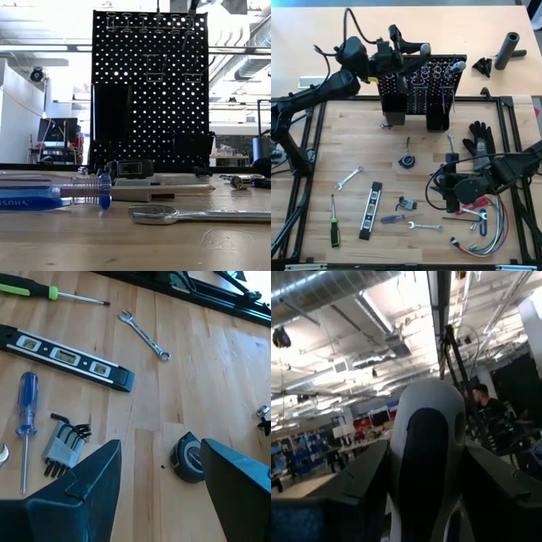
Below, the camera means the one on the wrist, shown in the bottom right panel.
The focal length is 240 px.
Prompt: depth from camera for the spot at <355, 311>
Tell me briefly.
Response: From the viewpoint of this photo, the spot at <355, 311> is 391.5 centimeters away.

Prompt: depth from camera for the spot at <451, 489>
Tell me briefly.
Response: From the viewpoint of this photo, the spot at <451, 489> is 8.5 centimeters away.

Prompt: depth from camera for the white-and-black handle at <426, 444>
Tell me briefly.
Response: From the viewpoint of this photo, the white-and-black handle at <426, 444> is 8.1 centimeters away.

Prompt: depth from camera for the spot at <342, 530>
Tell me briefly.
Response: From the viewpoint of this photo, the spot at <342, 530> is 4.5 centimeters away.

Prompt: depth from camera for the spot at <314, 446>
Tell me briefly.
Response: From the viewpoint of this photo, the spot at <314, 446> is 533.8 centimeters away.

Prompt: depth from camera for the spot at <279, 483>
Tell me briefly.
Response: From the viewpoint of this photo, the spot at <279, 483> is 379.1 centimeters away.

